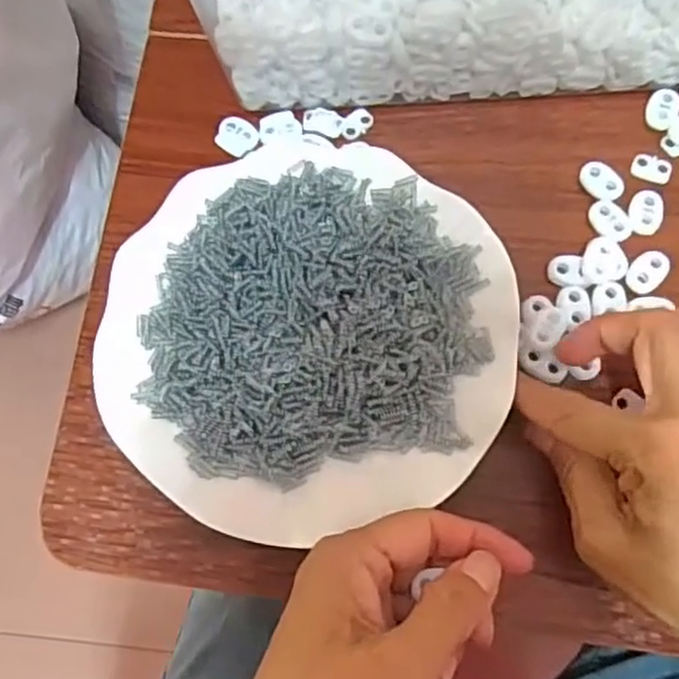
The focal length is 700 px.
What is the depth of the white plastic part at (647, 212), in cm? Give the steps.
Edges: (645, 189), (645, 235)
Actual size ≈ 2.2 cm
Apparent size = 235 - 189 = 46 px
Distance = focal length × actual size / apparent size = 700 × 2.2 / 46 = 33.5 cm
